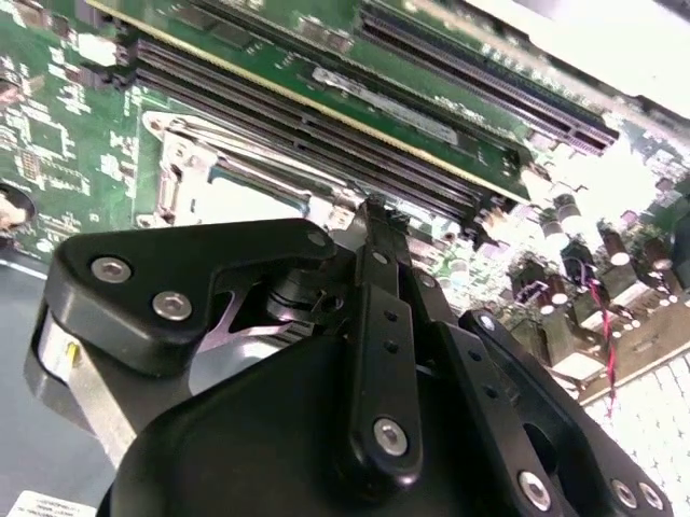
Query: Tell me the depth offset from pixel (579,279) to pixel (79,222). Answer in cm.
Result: Around 4.6 centimeters
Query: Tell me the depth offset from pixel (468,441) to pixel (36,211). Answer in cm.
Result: Around 13.6 centimeters
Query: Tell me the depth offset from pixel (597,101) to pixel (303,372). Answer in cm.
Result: Around -5.8 centimeters
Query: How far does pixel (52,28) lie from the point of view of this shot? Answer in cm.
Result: Around 14.6 centimeters
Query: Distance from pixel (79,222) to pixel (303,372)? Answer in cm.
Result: Around 18.6 centimeters
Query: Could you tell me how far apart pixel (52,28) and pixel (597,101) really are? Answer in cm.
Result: Around 18.4 centimeters
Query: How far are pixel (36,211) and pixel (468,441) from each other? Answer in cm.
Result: Around 22.7 centimeters
